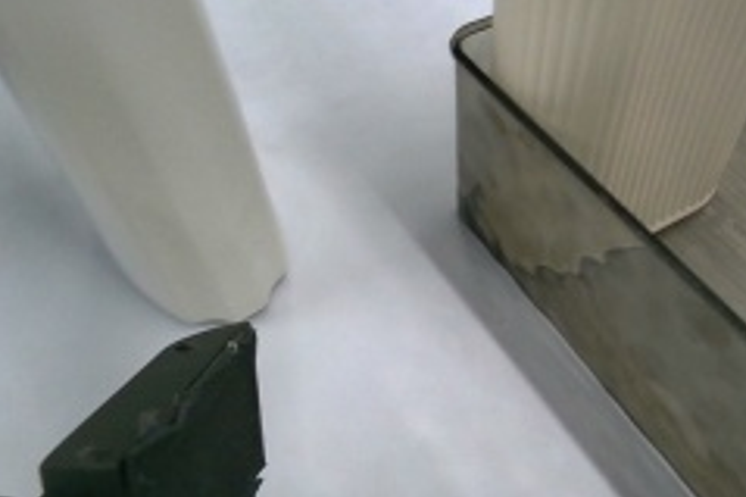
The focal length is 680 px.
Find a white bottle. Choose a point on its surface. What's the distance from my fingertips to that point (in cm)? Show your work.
Where the fingertips would meet: at (511, 360), depth ≈ 11.2 cm
White bottle: at (85, 17), depth ≈ 14.5 cm
Forward = object depth - fingertip depth = 14.5 - 11.2 = 3.3 cm
Right of the fingertips ≈ -8.9 cm
Down from the fingertips ≈ -7.2 cm
Straight-line distance = √(forward² + right² + down²) = √(3.3² + (-8.9)² + (-7.2)²) = 11.9 cm
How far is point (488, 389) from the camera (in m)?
0.23
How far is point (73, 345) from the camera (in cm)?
23.5
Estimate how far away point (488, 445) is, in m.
0.22
